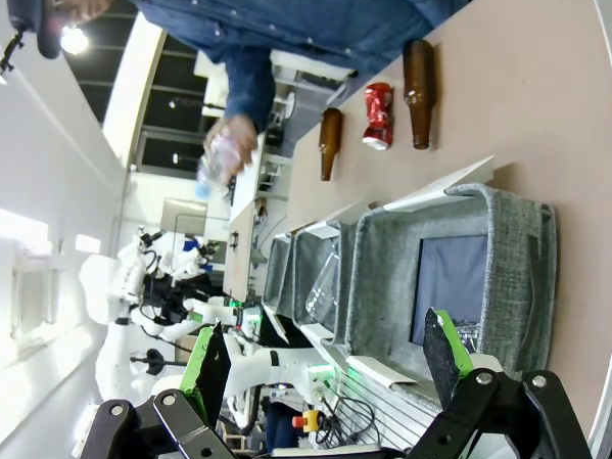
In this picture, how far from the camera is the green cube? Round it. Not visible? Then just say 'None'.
None
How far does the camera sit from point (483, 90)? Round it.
45 centimetres
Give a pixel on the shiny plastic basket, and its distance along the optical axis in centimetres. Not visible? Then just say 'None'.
None
